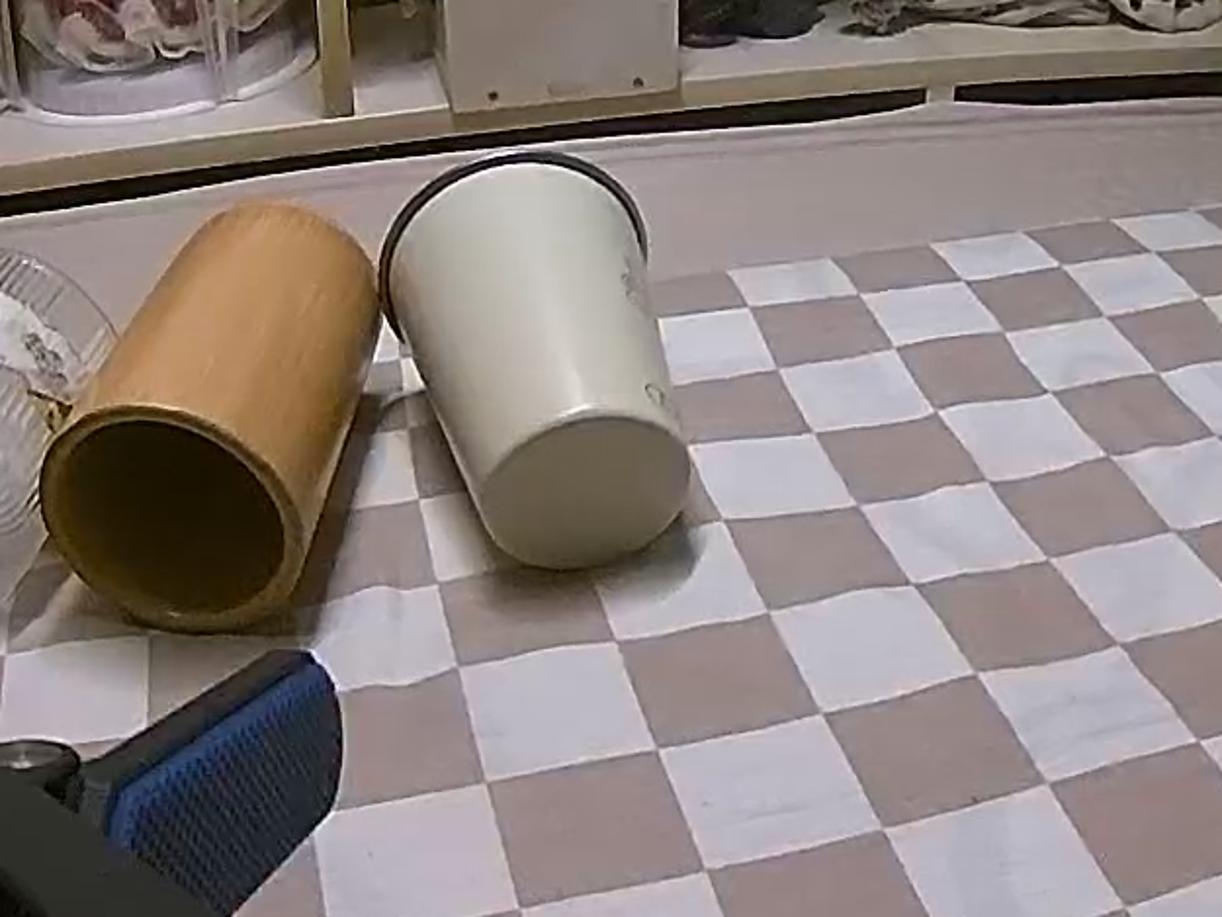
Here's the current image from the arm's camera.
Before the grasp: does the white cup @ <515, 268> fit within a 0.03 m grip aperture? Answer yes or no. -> No.
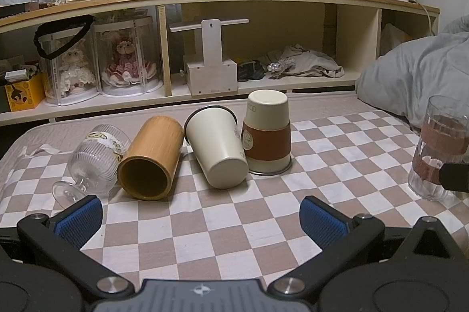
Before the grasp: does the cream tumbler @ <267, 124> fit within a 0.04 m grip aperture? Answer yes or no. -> No.
